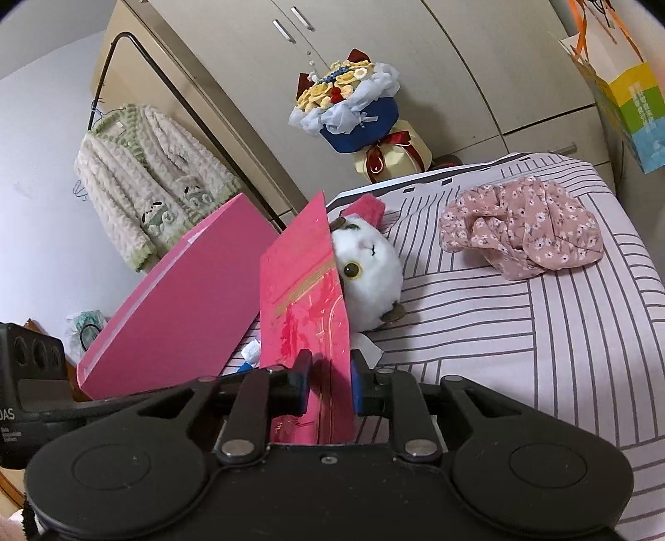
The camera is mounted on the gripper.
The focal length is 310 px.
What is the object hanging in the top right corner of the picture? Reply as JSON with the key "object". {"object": "colourful gift bag"}
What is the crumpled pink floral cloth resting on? It is resting on the bed with the striped cover.
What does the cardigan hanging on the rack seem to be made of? It seems to be made of a soft, fluffy fleece-like fabric.
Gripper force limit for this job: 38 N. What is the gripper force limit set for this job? 38 N
What distance separates the crumpled cloth at pixel (x=523, y=224) from the striped bed at pixel (x=540, y=333) (cm)? A rough figure will do. Number only. 6
In this image, which is closer: the spot at pixel (x=380, y=407) or the envelope at pixel (x=307, y=300)? spot at pixel (x=380, y=407)
